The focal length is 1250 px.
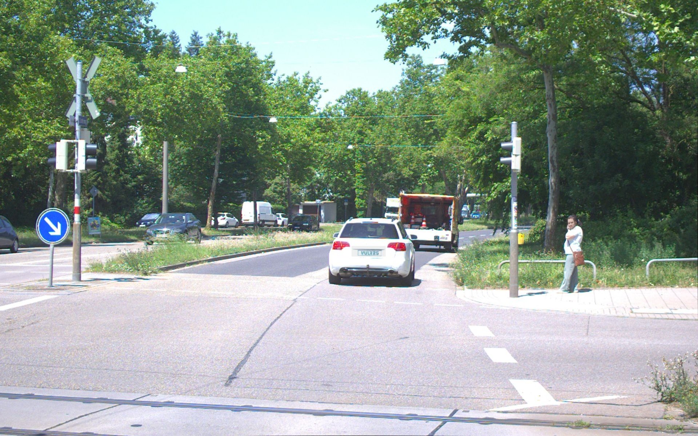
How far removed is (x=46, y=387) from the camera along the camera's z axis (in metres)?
10.6

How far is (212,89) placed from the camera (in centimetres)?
6609

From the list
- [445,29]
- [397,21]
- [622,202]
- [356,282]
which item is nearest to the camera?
[356,282]

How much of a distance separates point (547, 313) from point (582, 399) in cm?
1012

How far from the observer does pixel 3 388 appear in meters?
10.5

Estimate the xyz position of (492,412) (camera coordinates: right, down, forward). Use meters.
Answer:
(1.12, 1.53, 9.60)

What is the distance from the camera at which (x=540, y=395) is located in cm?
1045

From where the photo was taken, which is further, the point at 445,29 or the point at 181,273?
the point at 445,29

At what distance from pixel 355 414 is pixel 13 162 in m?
61.8

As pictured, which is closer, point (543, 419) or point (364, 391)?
point (543, 419)

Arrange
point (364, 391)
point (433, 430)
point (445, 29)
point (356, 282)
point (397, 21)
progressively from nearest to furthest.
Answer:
point (433, 430)
point (364, 391)
point (356, 282)
point (397, 21)
point (445, 29)

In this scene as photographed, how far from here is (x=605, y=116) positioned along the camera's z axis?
41.0 meters

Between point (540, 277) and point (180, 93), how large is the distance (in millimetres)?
43370

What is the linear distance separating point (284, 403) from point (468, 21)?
29.6 metres

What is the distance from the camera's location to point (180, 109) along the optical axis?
6622 cm

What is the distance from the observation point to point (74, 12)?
69.1 m

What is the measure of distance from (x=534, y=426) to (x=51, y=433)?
3451 millimetres

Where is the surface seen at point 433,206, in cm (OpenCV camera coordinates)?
(373, -28, 5330)

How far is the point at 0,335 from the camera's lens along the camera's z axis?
14198 mm

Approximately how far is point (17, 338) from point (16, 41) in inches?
1723

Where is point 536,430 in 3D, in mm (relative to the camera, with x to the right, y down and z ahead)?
(1352, 1536, 8859)

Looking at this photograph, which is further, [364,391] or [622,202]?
[622,202]

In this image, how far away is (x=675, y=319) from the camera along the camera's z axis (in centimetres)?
1947
